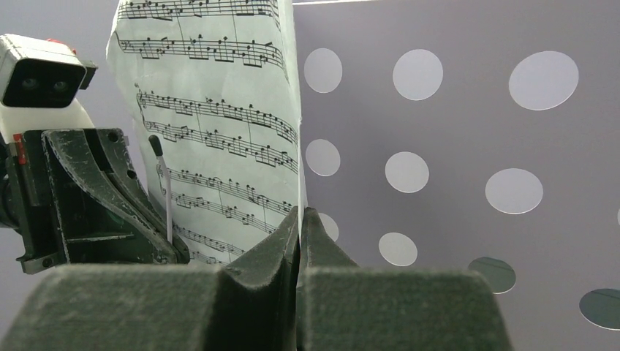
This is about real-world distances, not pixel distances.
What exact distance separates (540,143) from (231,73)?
0.465 feet

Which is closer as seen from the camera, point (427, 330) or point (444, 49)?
point (427, 330)

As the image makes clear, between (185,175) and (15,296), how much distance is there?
66.6 cm

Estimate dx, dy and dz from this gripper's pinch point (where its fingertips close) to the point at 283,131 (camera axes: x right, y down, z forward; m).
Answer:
(-0.011, -0.041, 0.013)

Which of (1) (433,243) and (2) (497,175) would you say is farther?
(1) (433,243)

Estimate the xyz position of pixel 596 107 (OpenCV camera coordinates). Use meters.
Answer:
(0.096, -0.023, 0.107)

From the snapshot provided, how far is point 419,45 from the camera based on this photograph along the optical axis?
12.6cm

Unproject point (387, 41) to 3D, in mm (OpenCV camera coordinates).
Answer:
(30, -55, 130)

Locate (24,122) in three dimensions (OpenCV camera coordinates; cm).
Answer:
(-19.9, -3.5, 21.4)

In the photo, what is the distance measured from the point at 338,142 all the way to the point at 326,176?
0.020 meters

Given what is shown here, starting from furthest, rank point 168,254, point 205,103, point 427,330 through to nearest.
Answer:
1. point 168,254
2. point 205,103
3. point 427,330

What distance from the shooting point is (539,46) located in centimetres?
10.9

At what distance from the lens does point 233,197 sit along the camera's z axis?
19.6 centimetres

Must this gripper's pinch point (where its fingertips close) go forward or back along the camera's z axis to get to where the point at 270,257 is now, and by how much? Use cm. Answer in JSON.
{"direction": "back", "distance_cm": 6.3}

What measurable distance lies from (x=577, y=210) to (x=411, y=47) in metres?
0.090

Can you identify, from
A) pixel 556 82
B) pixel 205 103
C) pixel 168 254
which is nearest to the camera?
pixel 556 82

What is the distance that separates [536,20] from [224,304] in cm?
13.0

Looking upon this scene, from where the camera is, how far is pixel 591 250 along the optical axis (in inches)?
4.83

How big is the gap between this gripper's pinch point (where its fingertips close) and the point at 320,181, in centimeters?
2.4

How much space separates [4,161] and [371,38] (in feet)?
0.863

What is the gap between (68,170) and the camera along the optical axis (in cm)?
21.0

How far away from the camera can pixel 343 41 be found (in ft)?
0.452

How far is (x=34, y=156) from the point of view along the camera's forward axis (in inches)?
8.12

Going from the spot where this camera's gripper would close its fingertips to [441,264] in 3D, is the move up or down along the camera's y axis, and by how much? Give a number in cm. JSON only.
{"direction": "down", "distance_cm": 2.6}

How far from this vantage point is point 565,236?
4.92 inches

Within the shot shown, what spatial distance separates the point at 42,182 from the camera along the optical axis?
210 mm
